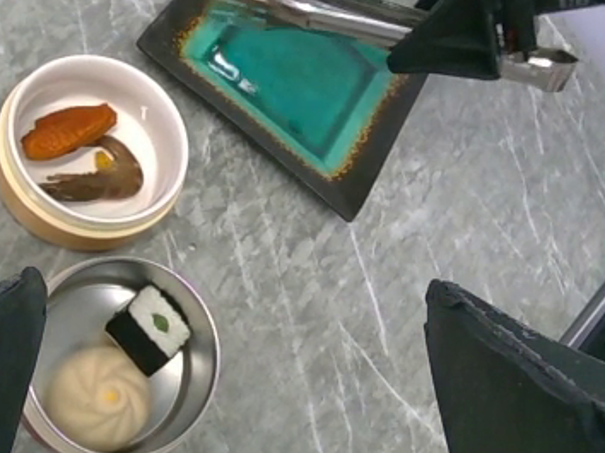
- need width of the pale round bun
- 2.2 in.
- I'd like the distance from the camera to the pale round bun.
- 14.1 in.
